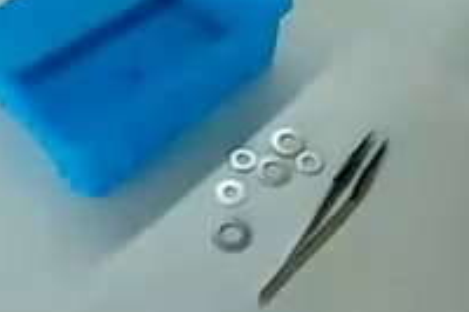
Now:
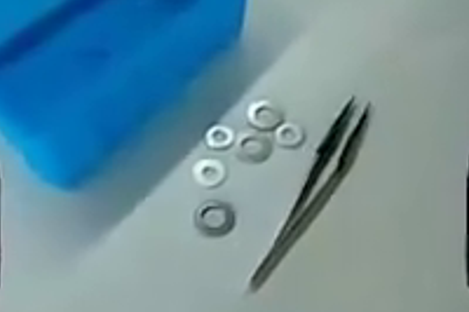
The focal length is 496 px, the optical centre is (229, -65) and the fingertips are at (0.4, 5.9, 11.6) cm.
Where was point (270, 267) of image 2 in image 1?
[279, 284]
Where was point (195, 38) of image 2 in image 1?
[227, 65]
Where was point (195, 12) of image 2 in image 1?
[229, 41]
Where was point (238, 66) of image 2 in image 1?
[265, 95]
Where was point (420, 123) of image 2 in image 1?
[439, 155]
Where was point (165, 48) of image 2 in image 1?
[198, 72]
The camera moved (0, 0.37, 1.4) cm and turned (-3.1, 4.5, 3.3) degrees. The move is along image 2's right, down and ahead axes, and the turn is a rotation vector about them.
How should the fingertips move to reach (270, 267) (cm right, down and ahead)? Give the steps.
Same point in image 1: (279, 284)
Lens distortion: too large to triangulate
Estimated depth ≈ 17.8 cm
Right of the camera ≈ 1.8 cm
Down from the camera ≈ 14.2 cm
From the fingertips = (right, down, depth) − fingertips = (1.8, 14.2, 17.8) − (0.4, 5.9, 11.6) = (1.4, 8.3, 6.2) cm
Would closing now pinch that exact spot? no
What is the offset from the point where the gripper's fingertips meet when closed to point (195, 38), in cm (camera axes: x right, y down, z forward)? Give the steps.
Same point in image 1: (227, 65)
Lens distortion: small
Corrected for the turn = (227, 65) rotated by (3.1, -4.5, -3.3) degrees = (195, 38)
Shift in x = 195 − 195 = 0 px, too small to triangulate
Estimated depth ≈ 25.6 cm
Right of the camera = (x − centre x) × depth ÷ focal length = (195 − 229) × 25.6 ÷ 496 = -1.8 cm
Down from the camera = (y − centre y) × depth ÷ focal length = (38 − (-65)) × 25.6 ÷ 496 = 5.3 cm
From the fingertips = (right, down, depth) − fingertips = (-1.8, 5.3, 25.6) − (0.4, 5.9, 11.6) = (-2.2, -0.6, 14.0) cm
Would closing now pinch that exact spot? no
